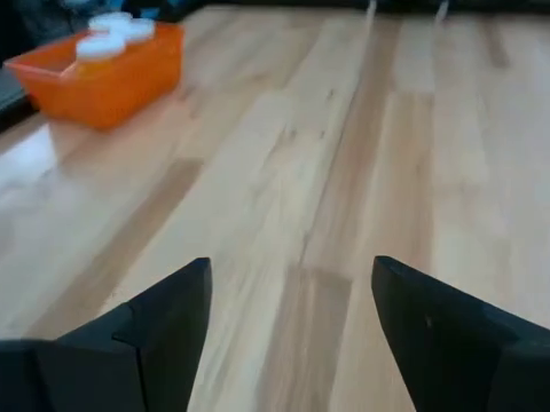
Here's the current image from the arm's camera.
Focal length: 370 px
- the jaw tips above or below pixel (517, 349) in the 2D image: above
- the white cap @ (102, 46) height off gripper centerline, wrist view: 0.08m up
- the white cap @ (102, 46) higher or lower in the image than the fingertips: higher
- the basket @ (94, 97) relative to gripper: 0.16m left, then 0.04m up, then 0.25m forward
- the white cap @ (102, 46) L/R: left
